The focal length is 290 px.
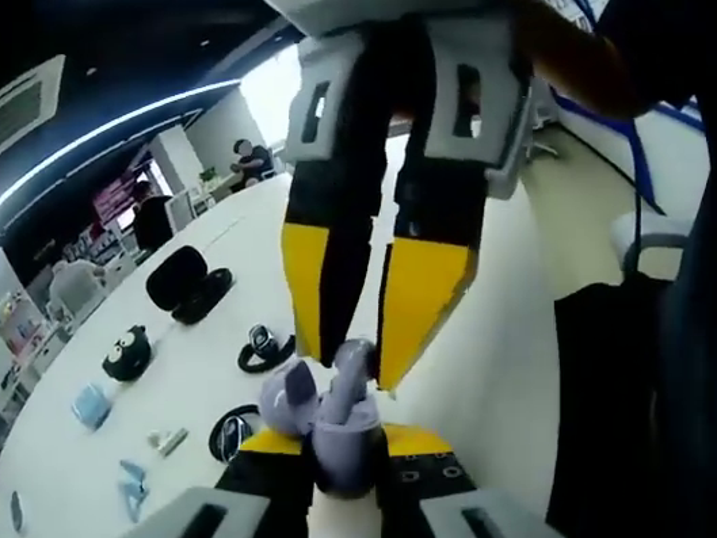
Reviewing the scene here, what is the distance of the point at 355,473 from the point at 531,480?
72mm

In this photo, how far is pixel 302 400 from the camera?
0.086 metres

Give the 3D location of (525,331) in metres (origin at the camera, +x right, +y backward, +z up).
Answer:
(0.091, -0.134, -0.032)

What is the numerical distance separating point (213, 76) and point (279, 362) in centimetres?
539.6

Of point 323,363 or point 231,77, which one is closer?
point 323,363

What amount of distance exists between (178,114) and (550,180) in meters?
6.225

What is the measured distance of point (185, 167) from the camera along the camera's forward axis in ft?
16.598

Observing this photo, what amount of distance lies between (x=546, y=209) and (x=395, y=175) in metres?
1.505

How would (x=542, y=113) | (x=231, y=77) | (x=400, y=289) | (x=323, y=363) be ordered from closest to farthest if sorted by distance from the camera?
1. (x=400, y=289)
2. (x=323, y=363)
3. (x=542, y=113)
4. (x=231, y=77)

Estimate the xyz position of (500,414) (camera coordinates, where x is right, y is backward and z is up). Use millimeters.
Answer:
(64, -104, -63)

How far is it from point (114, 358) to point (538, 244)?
1.381 ft

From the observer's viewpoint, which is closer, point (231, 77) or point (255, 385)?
point (255, 385)

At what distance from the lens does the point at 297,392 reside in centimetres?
8.5

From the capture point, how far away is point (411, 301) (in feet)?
0.234

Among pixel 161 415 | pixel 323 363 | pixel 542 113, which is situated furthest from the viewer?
pixel 542 113

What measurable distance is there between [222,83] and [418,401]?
5.894 metres

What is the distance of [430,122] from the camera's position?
0.229 feet

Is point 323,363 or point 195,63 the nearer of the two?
point 323,363

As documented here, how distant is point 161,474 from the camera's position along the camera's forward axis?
0.393ft

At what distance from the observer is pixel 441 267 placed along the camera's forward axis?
6.8 centimetres

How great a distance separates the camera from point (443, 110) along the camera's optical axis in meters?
0.068

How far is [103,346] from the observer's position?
35.5 cm

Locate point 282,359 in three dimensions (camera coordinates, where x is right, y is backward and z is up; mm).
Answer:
(-51, -181, -61)
